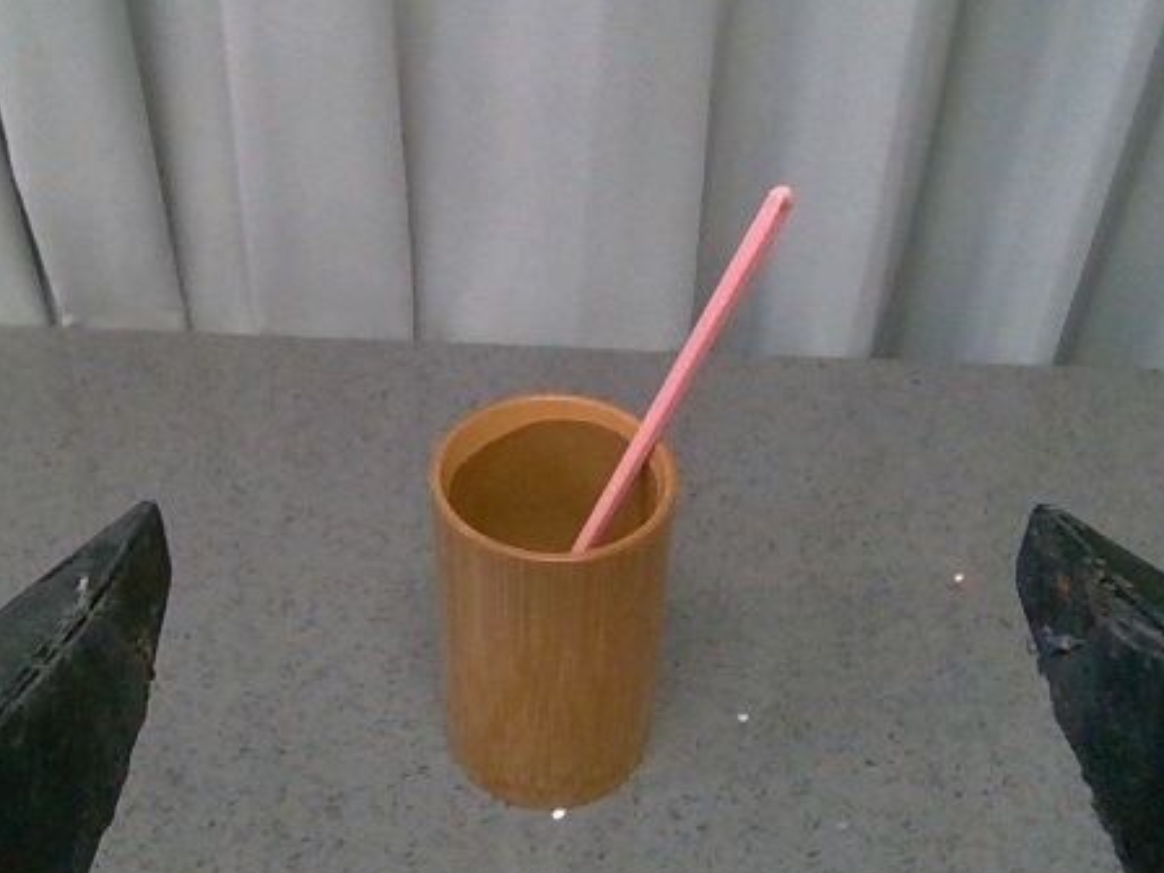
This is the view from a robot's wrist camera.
0.03 meters wide hole, the holder pass or not
No.
Tell me how far into the scene the holder sits, measured from the camera.
0.328 meters.
Give me the longest visible dimension of the holder.
0.148 meters.
